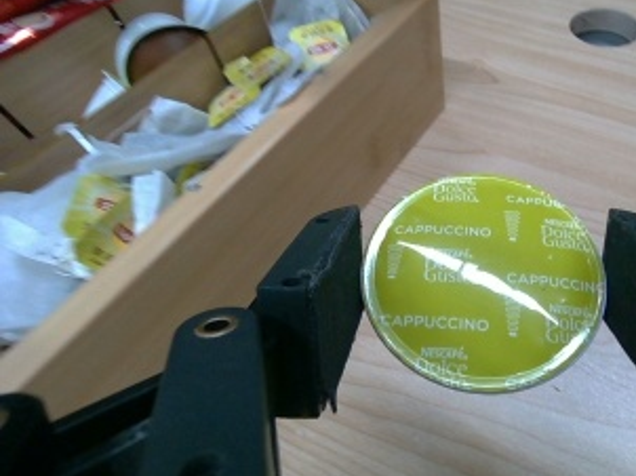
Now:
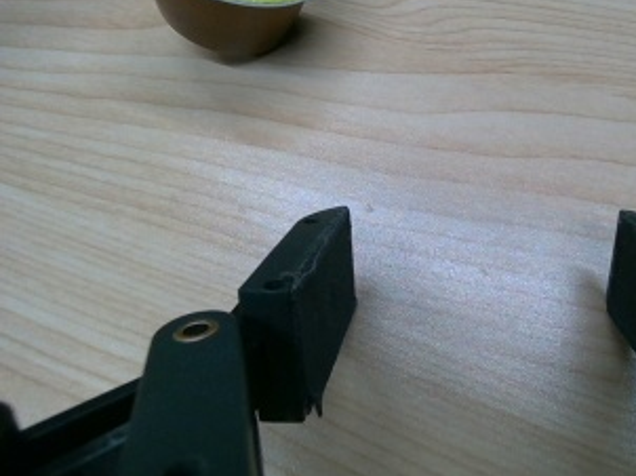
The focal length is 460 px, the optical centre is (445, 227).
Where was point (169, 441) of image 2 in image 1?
on the gripper
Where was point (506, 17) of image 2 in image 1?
out of view
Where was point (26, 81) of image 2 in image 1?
hidden
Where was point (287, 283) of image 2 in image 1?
on the gripper
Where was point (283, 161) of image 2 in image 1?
out of view
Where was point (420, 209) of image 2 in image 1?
out of view
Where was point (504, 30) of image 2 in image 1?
out of view
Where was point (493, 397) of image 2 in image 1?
out of view
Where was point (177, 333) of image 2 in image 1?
on the gripper
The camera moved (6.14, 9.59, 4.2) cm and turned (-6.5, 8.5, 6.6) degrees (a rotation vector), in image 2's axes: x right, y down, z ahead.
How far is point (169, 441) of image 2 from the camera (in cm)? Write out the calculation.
Same point in image 1: it moves with the camera, so can't triangulate
Depth ≈ 4.6 cm
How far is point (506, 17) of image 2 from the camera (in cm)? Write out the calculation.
Same point in image 1: out of view, so can't triangulate
Depth ≈ 15.6 cm
